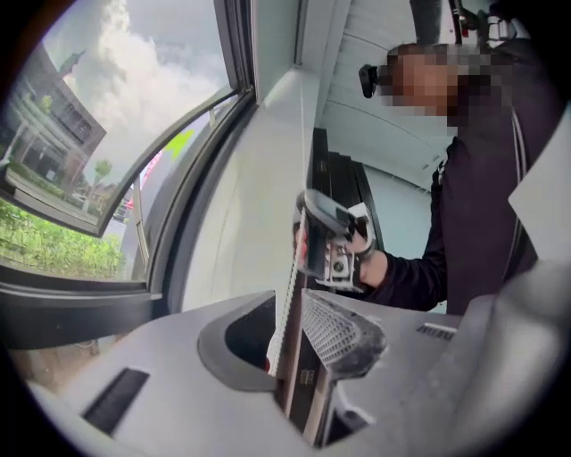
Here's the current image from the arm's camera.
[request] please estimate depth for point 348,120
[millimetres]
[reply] In camera coordinates, point 348,120 has a depth of 1246 mm.
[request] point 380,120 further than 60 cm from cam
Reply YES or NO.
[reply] YES
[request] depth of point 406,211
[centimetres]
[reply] Point 406,211 has a depth from the camera of 154.6 cm.
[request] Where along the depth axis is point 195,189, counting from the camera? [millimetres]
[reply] Point 195,189 has a depth from the camera of 299 mm.
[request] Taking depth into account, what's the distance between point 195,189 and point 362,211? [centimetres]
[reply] The distance separating point 195,189 and point 362,211 is roughly 38.3 cm.
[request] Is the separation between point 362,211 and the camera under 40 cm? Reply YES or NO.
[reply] YES
